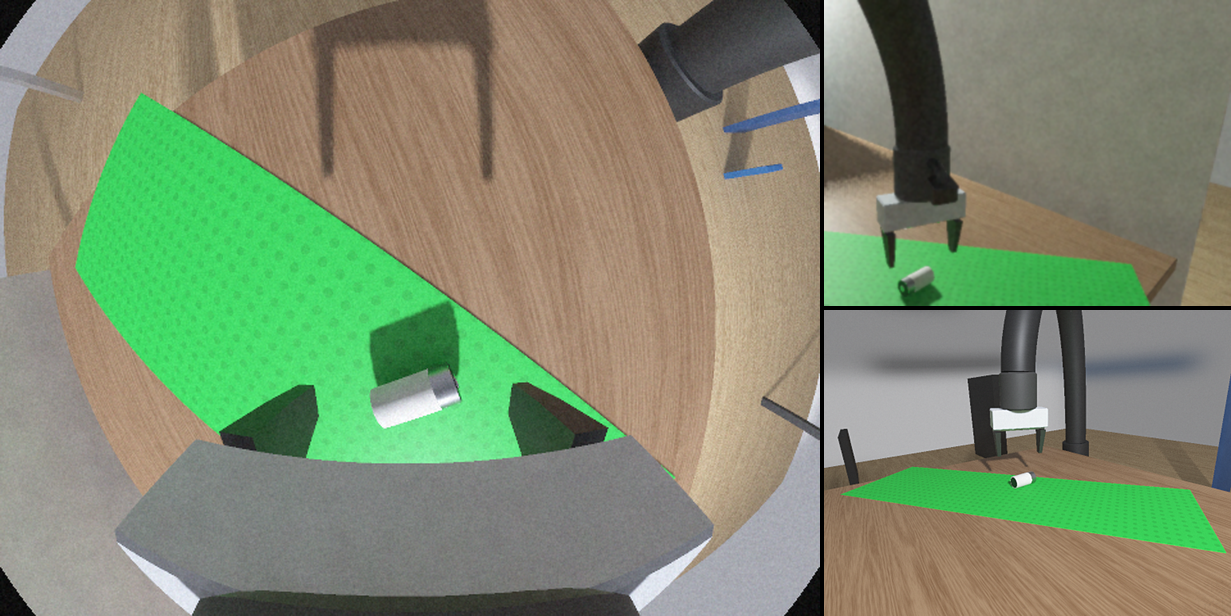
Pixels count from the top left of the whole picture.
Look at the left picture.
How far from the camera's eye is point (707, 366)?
0.18 meters

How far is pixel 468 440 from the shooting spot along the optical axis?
196mm

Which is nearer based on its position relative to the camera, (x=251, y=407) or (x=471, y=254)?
(x=471, y=254)

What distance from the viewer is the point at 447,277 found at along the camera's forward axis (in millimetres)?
177

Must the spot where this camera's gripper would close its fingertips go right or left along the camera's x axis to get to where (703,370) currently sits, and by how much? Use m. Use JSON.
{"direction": "right", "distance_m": 0.273}

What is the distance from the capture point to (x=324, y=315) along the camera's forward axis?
0.18 m

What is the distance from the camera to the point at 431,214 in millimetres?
171

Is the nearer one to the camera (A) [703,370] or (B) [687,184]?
(B) [687,184]

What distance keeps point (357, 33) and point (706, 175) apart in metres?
1.74

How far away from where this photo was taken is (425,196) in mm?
169

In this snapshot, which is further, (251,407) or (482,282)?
(251,407)

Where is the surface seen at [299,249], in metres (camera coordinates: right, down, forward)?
(-0.068, -0.036, 0.176)

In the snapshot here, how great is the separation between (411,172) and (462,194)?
3.3 cm

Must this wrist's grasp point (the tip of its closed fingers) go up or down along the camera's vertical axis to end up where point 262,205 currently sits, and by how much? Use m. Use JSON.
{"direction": "up", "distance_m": 0.105}

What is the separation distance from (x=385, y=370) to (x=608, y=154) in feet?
0.70

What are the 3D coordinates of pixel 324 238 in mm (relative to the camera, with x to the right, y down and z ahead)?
(-52, -42, 174)

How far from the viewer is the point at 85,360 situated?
206 mm

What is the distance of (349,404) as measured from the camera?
0.19 metres

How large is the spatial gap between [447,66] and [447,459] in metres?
0.27

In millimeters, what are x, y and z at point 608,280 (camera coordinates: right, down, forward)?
(135, -19, 174)

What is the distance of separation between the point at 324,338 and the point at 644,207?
0.24m

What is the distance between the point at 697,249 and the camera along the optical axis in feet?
0.54

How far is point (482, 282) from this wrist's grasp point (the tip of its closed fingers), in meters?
0.09

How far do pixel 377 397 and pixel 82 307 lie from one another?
35.3cm

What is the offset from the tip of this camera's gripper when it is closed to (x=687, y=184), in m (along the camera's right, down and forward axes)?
(0.224, -0.140, 0.034)
